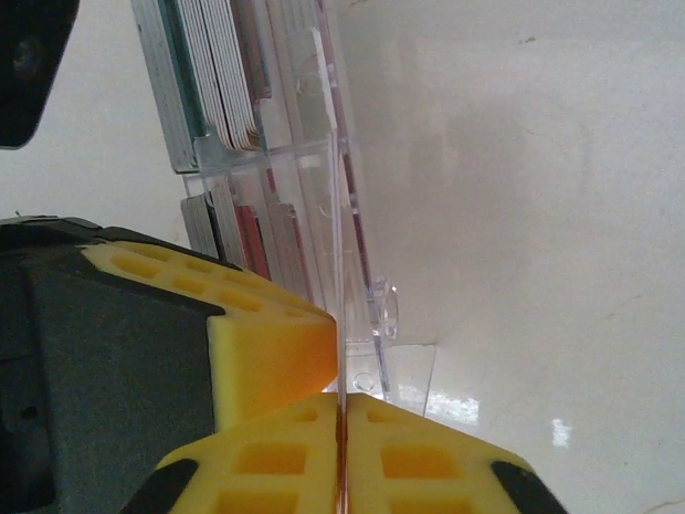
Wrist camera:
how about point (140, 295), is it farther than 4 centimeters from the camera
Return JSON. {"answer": true}
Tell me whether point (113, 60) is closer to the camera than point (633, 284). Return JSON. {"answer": false}
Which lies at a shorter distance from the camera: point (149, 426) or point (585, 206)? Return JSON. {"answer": "point (149, 426)"}
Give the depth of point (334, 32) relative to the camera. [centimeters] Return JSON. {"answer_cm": 18.7}
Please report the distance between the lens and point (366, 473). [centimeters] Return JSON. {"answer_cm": 6.0}
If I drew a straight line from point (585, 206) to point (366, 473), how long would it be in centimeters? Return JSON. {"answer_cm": 15.9}
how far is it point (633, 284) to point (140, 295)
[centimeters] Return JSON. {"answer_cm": 18.7}
